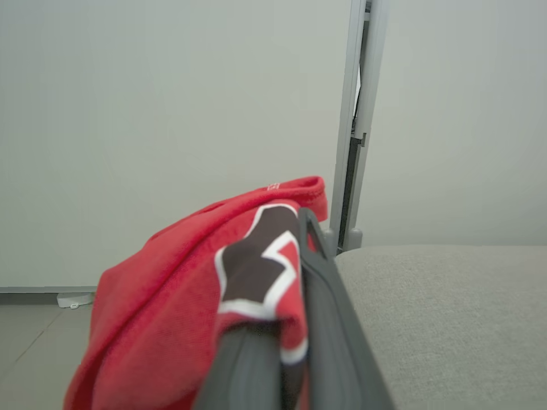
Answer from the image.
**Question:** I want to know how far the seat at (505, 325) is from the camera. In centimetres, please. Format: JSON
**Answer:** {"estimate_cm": 28.6}

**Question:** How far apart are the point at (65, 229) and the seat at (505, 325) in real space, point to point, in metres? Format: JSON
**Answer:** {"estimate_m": 0.899}

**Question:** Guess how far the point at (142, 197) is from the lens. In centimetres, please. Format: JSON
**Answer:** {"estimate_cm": 70.0}

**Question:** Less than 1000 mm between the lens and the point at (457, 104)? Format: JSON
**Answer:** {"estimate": true}

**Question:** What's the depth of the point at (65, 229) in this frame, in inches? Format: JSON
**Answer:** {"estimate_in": 28.6}

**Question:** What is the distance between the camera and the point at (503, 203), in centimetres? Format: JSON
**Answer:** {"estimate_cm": 72.5}

